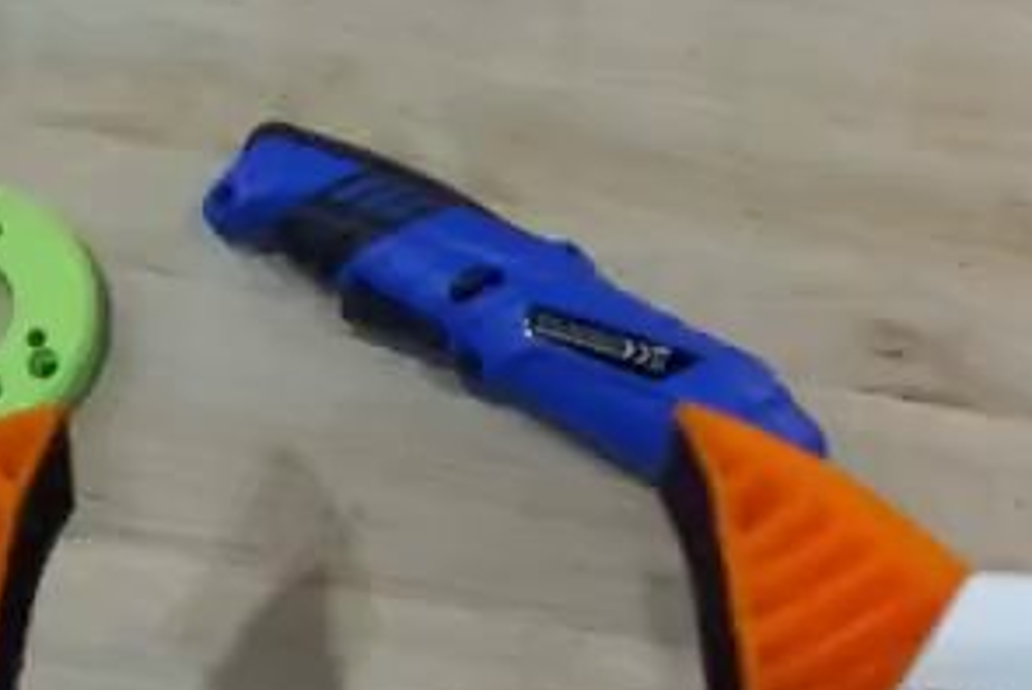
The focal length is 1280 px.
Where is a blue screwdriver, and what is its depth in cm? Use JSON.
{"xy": [509, 320], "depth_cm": 38.4}
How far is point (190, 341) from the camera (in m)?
0.43
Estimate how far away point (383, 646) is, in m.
0.41
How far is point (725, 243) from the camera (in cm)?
42.7
